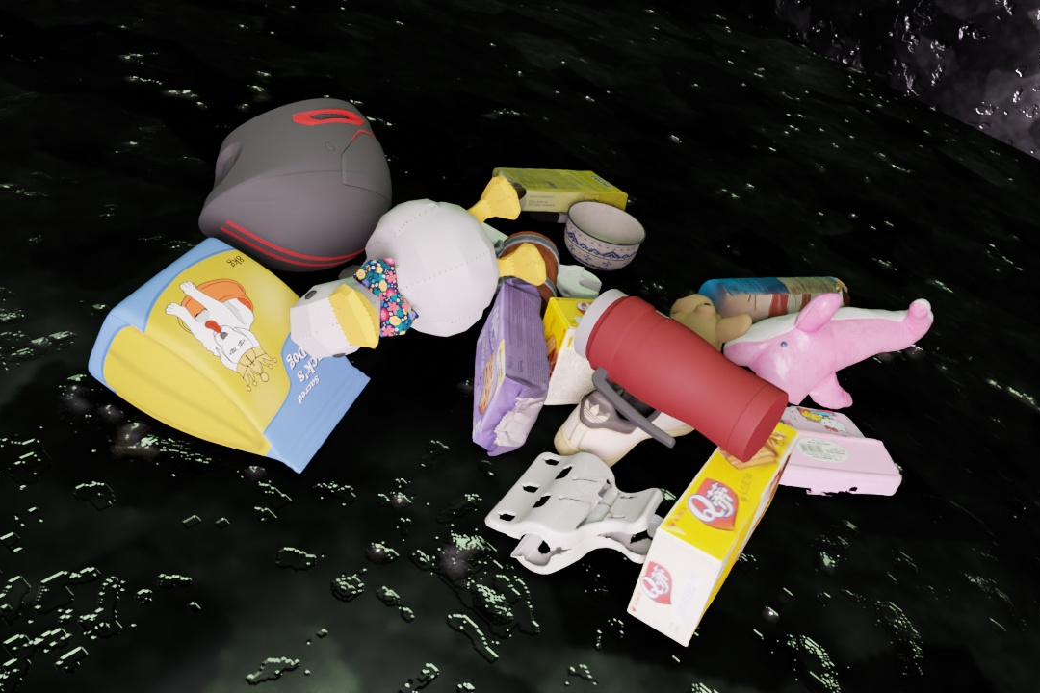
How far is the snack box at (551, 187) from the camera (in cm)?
133.6
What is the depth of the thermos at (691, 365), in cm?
83.7
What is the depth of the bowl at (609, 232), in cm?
125.5
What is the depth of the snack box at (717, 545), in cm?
82.9
